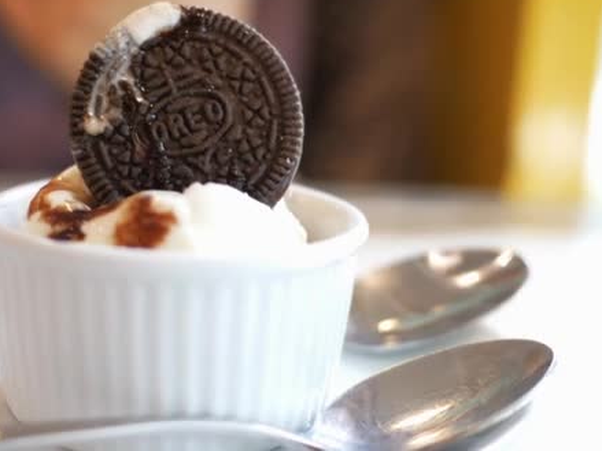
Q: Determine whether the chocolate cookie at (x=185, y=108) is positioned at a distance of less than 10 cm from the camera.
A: No.
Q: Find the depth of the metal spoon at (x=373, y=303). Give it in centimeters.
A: 31.3 cm or so.
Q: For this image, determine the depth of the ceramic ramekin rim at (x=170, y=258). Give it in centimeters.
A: It's 21.7 cm away.
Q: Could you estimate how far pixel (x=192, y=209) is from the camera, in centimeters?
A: Its depth is about 23.2 cm.
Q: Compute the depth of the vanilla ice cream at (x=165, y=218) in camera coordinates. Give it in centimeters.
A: I'd say 22.7 cm.
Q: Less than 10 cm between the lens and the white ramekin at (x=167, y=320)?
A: No.
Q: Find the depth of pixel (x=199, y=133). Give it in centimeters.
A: It's roughly 24.7 cm from the lens.
